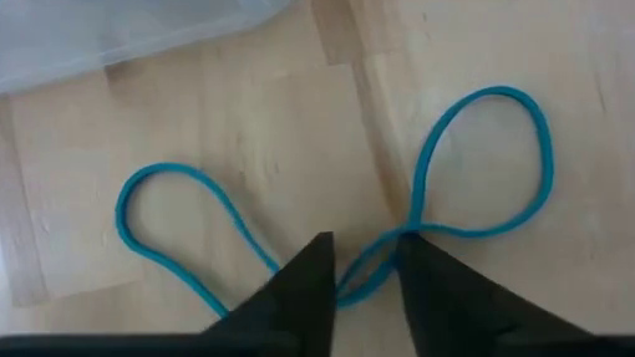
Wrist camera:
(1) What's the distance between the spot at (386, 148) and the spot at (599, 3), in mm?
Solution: 58 mm.
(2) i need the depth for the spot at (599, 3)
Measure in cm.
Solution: 8.8 cm.
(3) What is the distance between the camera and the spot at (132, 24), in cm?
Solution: 10.2 cm.
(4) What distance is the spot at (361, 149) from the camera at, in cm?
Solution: 9.5 cm.
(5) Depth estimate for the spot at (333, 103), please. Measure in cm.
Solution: 9.6 cm.
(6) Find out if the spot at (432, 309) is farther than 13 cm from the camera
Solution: No.
